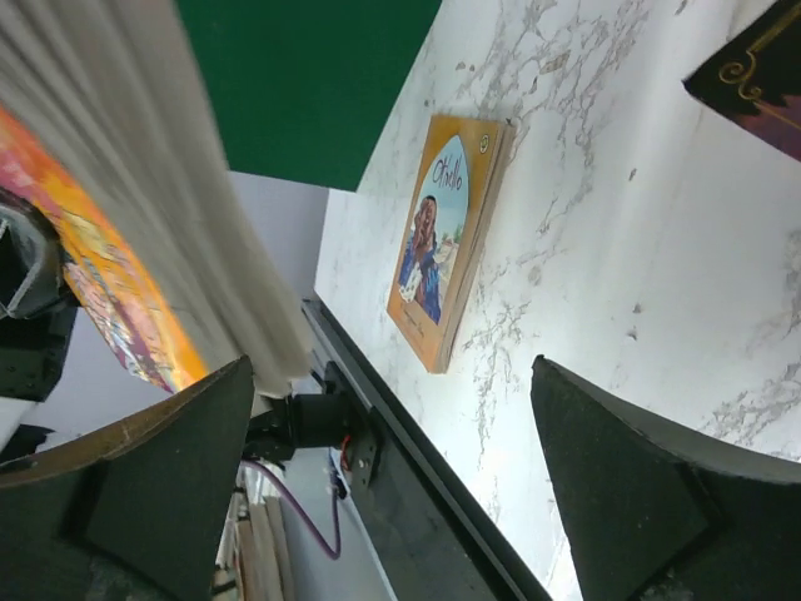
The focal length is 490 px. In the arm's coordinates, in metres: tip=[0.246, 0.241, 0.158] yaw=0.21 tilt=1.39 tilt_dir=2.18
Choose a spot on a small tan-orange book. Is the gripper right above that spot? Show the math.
Small tan-orange book: at (466, 150)
Where the gripper would land: (699, 385)
Gap right in the image ≈ -0.146 m
Gap up in the image ≈ 0.194 m
Image right, in the arm's axes = (cos(yaw), sin(yaw)) = (cos(0.21), sin(0.21)) = (0.978, 0.208)
Image up, in the arm's axes = (-sin(yaw), cos(yaw)) = (-0.208, 0.978)
Move = gap right × image right + gap up × image up = -0.146 × (0.978, 0.208) + 0.194 × (-0.208, 0.978) = (-0.183, 0.159) m
New position = tip + move = (0.246, 0.241) + (-0.183, 0.159) = (0.063, 0.400) m
Length of the move = √((-0.183)² + 0.159²) = 0.242 m
Lined up (within 0.02 m)? 0.242 ≥ 0.02, so no
